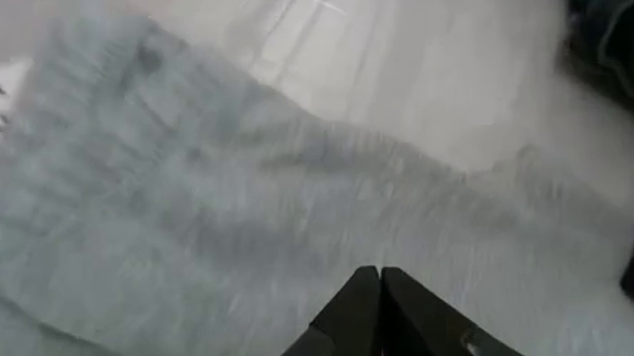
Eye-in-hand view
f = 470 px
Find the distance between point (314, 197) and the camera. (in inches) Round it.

About 7 inches from the camera.

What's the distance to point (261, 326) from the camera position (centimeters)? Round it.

About 14 centimeters.

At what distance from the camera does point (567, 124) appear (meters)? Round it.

I'd estimate 0.26 meters.

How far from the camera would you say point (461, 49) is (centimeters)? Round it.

I'd estimate 27 centimeters.

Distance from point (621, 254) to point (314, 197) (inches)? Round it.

Looks like 6 inches.

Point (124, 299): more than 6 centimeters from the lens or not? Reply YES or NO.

YES

